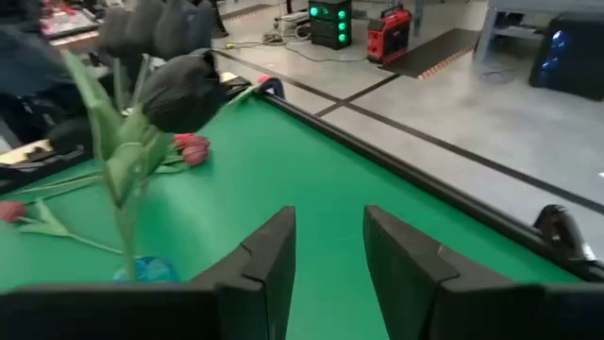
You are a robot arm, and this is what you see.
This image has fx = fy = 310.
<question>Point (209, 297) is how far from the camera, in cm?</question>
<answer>about 3.4 cm</answer>
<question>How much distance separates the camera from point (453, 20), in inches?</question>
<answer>about 145.0 in</answer>
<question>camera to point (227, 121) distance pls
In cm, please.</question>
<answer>about 69.5 cm</answer>
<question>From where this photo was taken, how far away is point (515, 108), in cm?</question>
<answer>about 211.8 cm</answer>
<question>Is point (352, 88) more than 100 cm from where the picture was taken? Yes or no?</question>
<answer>yes</answer>
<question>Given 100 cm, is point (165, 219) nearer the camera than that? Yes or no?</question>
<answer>yes</answer>
